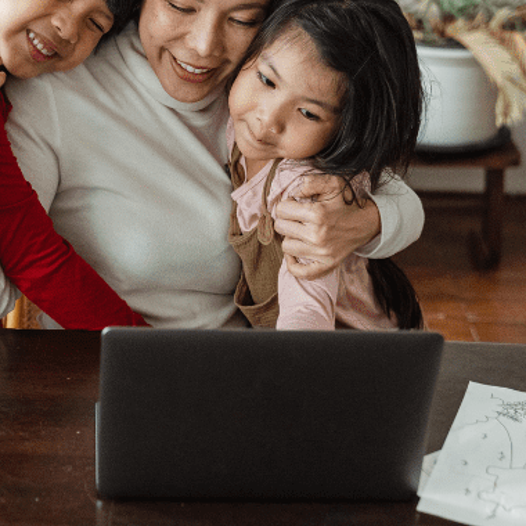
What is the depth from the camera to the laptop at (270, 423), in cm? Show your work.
Opposite edges: (96, 413), (429, 417)
Physical size parallel to the image plane ~ 27.6 cm
Size in the image = sqrt((429 - 96)**2 + (417 - 413)**2) = 333 px
Focal length ~ 1060 px
Distance from the camera = focal length * physical size / size in the image = 1060 * 27.6 / 333 = 87.9 cm
